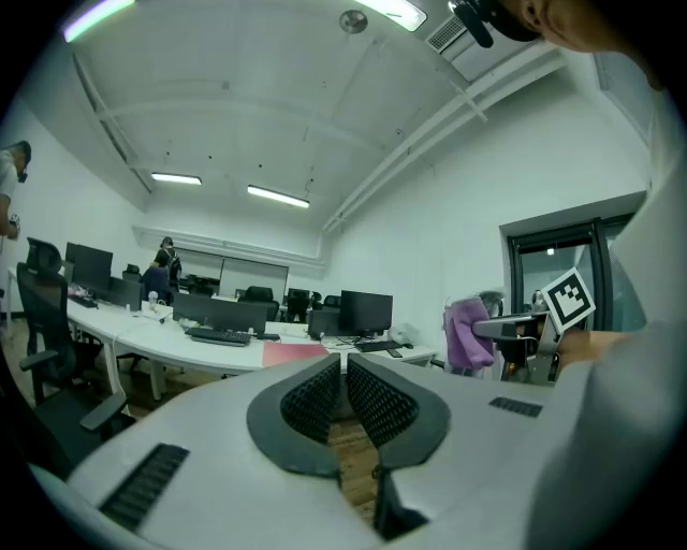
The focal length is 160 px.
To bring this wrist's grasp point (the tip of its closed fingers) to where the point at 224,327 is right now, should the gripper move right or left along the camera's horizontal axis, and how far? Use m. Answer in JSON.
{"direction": "left", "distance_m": 0.966}

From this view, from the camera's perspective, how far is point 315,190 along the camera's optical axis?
335.8 cm

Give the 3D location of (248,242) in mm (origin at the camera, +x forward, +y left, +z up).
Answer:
(3548, 2303, 772)

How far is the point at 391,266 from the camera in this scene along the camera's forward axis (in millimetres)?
2139

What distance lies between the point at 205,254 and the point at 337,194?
3720 mm

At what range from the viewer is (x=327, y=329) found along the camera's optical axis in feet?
4.766

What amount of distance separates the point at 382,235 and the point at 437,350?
69.03 inches

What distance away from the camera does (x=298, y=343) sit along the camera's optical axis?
1.199 m

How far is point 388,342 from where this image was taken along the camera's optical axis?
1394 millimetres

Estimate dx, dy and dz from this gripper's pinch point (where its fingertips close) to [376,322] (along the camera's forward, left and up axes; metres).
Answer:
(1.445, -0.313, -0.432)

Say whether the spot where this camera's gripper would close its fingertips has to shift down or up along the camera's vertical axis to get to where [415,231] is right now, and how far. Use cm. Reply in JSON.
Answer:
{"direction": "up", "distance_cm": 56.8}

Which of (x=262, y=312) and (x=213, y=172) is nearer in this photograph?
(x=262, y=312)

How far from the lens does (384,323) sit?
5.251 ft

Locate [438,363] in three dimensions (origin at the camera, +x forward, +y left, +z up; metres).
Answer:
(1.051, -0.728, -0.690)

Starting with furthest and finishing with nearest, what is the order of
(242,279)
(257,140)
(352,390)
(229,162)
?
(242,279) → (229,162) → (257,140) → (352,390)

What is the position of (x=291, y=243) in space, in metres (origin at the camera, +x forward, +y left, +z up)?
(3.968, 1.334, 0.785)

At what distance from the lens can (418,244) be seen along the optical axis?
1765mm

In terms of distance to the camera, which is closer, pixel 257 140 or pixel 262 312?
pixel 262 312

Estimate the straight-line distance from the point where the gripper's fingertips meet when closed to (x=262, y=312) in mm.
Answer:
1345

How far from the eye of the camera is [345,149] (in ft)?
7.494

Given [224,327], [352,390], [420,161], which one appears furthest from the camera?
[420,161]

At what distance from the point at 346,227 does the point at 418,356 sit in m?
3.259

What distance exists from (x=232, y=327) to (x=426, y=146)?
2.557 meters

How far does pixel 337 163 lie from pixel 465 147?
6.807 ft

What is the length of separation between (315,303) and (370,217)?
185.6 cm

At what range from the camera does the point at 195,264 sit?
335.9 cm

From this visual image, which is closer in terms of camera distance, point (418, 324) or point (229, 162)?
point (418, 324)
